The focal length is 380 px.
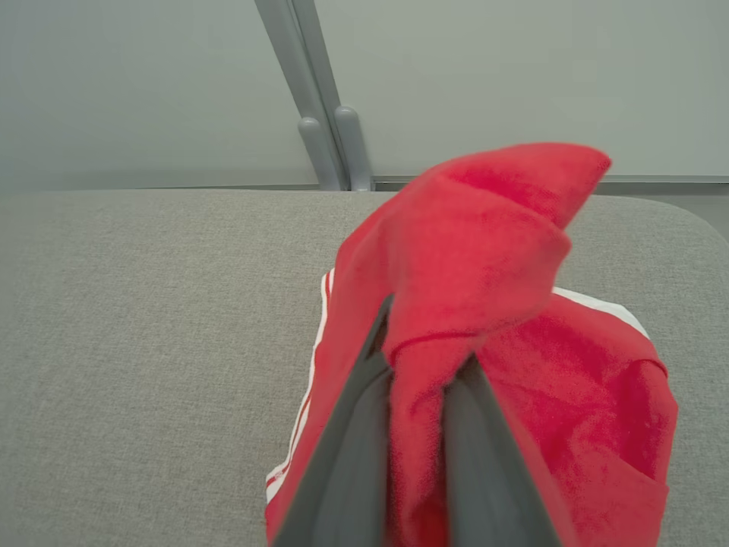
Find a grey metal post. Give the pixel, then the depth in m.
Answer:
(319, 115), 0.602 m

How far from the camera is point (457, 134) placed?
1.995 ft

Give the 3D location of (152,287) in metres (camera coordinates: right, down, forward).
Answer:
(-0.174, 0.012, 0.324)

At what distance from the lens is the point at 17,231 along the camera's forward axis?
15.56 inches

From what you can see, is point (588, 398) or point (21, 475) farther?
point (21, 475)

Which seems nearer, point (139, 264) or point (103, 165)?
point (139, 264)

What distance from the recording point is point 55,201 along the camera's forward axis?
0.42 metres

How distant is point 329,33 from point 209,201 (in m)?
0.29

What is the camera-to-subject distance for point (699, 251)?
270mm

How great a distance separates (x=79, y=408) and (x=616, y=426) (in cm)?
35.4

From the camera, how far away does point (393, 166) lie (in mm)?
701

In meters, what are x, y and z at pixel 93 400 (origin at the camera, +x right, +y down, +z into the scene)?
(-0.194, 0.092, 0.283)

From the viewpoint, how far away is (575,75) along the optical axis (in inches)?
19.19

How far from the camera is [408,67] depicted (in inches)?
20.36

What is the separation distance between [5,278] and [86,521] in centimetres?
24.3

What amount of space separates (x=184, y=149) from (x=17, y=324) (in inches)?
18.15

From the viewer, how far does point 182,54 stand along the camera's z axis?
0.54m

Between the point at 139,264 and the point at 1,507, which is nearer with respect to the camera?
the point at 1,507

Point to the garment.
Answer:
[478,228]
